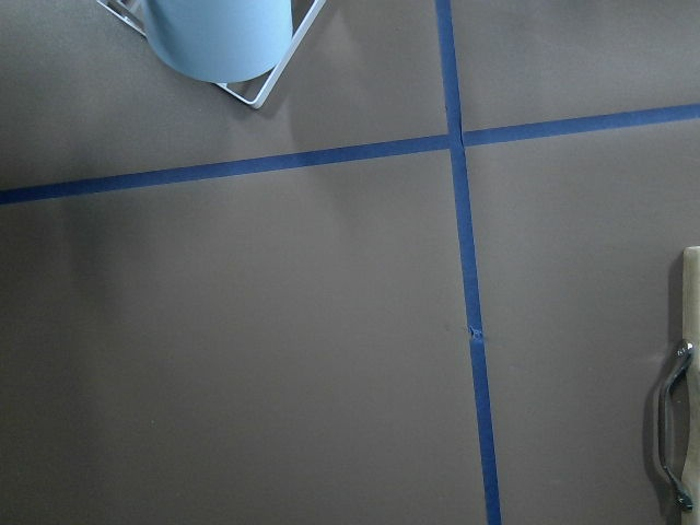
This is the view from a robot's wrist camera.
1. At what distance from the camera does pixel 330,317 appear? Report lengths in cm.
35.7
2. From the camera, how far is pixel 124,78? Report lengths in cm.
35.3
3. At what distance from the camera does pixel 656,152 appear? Report lengths in cm.
33.8
4. Pixel 543,70 — depth? Report lengths in cm.
33.9
5. Estimate the camera's range to pixel 400,49. Report lengths in cm.
34.3
6. How far off is pixel 640,328 from whoever took this picture? Report lengths in cm.
34.6
7. If I drew a straight line from pixel 330,317 to pixel 203,266, how long would it be? Report lengths in cm.
9.7
